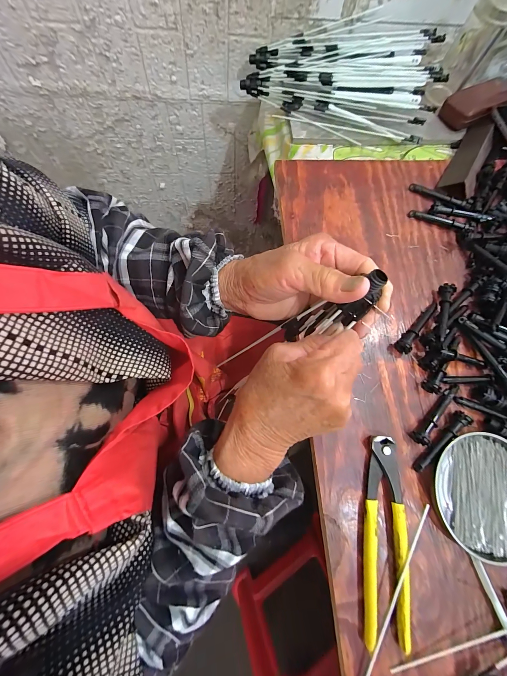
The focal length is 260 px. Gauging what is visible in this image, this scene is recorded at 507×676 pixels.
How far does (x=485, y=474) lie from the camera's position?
12.33 inches

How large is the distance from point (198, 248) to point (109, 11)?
0.529m

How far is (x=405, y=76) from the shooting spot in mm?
428

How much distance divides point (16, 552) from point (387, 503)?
341mm

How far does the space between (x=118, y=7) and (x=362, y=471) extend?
787 millimetres

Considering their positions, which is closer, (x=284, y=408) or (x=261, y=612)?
(x=284, y=408)

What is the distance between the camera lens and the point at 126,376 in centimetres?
19.9

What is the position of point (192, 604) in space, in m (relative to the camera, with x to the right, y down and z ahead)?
(-0.044, 0.193, 0.187)

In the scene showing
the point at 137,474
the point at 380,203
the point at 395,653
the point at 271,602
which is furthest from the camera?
the point at 271,602

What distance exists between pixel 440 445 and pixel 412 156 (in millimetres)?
486

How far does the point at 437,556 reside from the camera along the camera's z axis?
0.297 m

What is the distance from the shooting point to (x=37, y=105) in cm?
52.7

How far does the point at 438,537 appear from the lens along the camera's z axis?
0.990ft

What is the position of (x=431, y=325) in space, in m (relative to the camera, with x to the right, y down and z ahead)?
(0.261, -0.018, 0.377)

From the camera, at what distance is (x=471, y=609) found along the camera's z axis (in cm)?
28.4

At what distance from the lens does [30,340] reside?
0.485 ft

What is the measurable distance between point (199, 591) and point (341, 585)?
0.179 meters

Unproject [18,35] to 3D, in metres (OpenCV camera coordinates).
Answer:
(-0.391, -0.505, 0.430)

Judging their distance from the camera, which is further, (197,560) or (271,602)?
(271,602)

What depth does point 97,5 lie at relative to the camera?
41.2 cm

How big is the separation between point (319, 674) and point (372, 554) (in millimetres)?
525

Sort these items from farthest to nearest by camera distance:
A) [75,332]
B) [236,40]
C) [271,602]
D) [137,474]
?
[271,602] > [236,40] > [137,474] > [75,332]

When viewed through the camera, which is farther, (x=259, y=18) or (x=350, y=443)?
(x=259, y=18)
